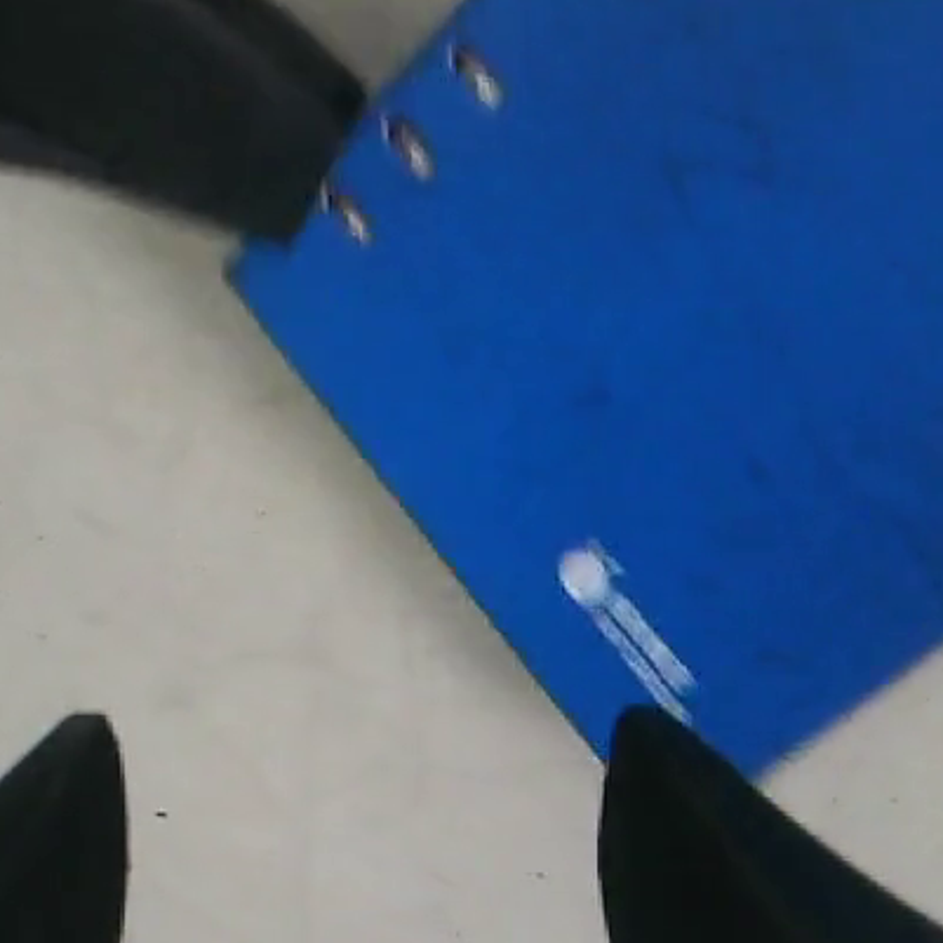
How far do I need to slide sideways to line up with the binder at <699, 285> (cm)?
5.3 cm to the right.
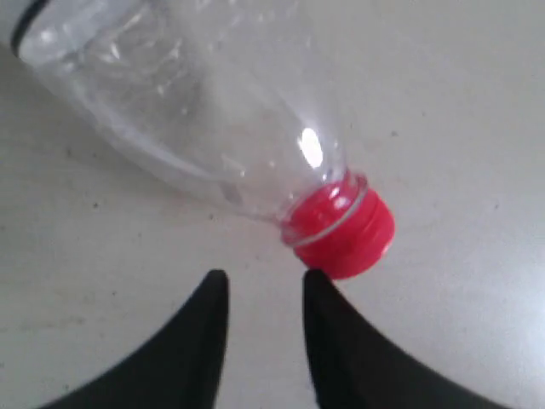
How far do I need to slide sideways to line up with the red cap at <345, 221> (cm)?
1.9 cm to the right.
